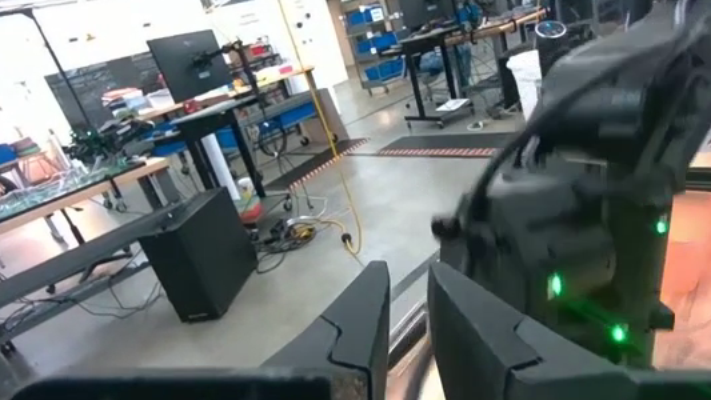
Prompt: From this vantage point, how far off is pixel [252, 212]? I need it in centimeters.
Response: 329.4cm

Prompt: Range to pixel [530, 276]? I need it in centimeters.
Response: 18.0cm

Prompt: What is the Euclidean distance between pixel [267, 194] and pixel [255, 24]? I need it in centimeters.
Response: 249.4cm

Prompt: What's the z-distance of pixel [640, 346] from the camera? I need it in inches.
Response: 9.1in

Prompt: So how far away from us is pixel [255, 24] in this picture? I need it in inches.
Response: 206.9in

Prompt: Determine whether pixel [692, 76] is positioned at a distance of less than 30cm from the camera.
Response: yes

